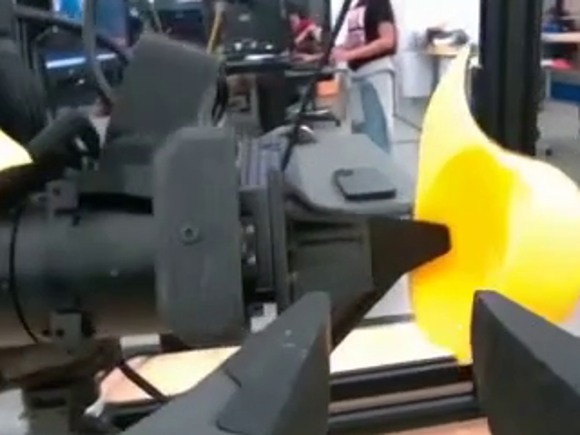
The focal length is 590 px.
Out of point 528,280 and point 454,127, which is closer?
point 528,280

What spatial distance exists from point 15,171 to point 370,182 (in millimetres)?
786

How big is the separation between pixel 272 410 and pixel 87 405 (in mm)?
464

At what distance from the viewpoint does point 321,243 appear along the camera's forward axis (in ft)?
0.708

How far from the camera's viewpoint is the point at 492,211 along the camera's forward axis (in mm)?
204

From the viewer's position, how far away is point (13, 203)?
21.2 centimetres

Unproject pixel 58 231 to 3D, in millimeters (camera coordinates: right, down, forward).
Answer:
(-77, 5, 205)

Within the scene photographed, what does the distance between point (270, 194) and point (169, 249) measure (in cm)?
5.4

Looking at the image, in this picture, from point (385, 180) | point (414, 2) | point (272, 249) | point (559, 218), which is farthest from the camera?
point (414, 2)

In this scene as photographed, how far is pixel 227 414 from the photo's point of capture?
2.51 inches

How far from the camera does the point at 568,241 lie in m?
0.178

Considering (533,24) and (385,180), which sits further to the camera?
(385,180)

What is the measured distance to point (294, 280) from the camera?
210 mm

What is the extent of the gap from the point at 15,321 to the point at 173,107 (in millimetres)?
93

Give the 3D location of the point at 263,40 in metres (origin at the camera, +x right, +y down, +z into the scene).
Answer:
(-0.152, -1.101, 3.709)

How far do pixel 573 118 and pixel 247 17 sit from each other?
300.3 cm

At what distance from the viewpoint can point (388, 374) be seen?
529mm

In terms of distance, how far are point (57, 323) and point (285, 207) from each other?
0.282 ft

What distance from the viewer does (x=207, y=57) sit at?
0.232m

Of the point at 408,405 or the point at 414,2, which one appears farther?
the point at 414,2

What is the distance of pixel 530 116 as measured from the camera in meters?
0.420

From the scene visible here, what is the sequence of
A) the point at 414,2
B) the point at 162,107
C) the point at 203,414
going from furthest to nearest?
the point at 414,2, the point at 162,107, the point at 203,414

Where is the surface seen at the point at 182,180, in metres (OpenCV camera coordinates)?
(-0.028, -0.010, 0.158)
